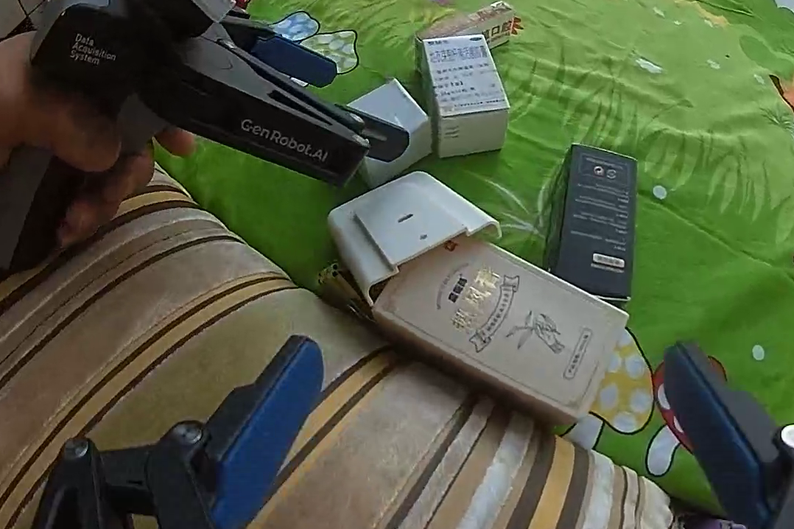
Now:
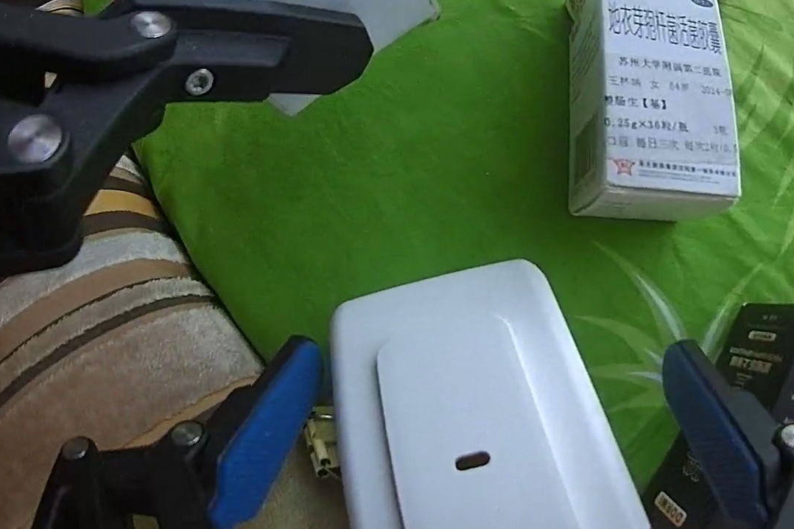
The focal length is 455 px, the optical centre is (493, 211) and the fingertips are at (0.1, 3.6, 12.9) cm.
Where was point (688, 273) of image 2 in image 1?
[515, 172]
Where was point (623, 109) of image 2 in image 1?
[442, 89]
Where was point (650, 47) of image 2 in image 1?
[451, 63]
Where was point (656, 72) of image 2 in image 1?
[455, 72]
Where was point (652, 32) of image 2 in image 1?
[451, 57]
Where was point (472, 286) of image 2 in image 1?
[395, 182]
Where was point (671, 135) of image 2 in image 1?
[467, 92]
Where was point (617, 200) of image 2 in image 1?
[453, 129]
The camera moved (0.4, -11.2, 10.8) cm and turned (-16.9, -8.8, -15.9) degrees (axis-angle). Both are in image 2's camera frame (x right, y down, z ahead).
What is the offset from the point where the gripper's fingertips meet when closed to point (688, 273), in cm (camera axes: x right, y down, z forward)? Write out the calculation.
In image 1: (515, 172)
Lens distortion: small
Without the rotation = (515, 172) rotated by (16.9, 8.8, 15.9) degrees = (621, 47)
Disparity in y = 47 - 273 = -226 px
Pixels from centre = 47 - 211 = -164 px
Depth = (focal length × move down - pixels from centre × move ahead) / disparity = (455 × (-11.2) - (-164) × 10.8) / (-226) = (-5096 - (-1771.2)) / (-226) = -3324.8 / (-226) = 14.7 cm
Right of the camera ≈ 6.8 cm
Down from the camera ≈ 2.2 cm
Offset = (right, down, depth) - fingertips = (6.8, 2.2, 14.7) - (0.1, 3.6, 12.9) = (6.7, -1.4, 1.8) cm
If I closed now, would that point be between the fingertips? no
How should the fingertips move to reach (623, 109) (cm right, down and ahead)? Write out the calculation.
In image 1: (442, 89)
Lens distortion: small
Without the rotation = (442, 89) rotated by (16.9, 8.8, 15.9) degrees = (570, -72)
Disparity in y = -72 - 109 = -181 px
Pixels from centre = -72 - 211 = -283 px
Depth = (focal length × move down - pixels from centre × move ahead) / disparity = (455 × (-11.2) - (-283) × 10.8) / (-181) = (-5096 - (-3056.4)) / (-181) = -2039.6 / (-181) = 11.3 cm
Right of the camera ≈ 3.4 cm
Down from the camera ≈ -2.7 cm
Offset = (right, down, depth) - fingertips = (3.4, -2.7, 11.3) - (0.1, 3.6, 12.9) = (3.3, -6.3, -1.6) cm
If I closed now, would that point be between the fingertips? no
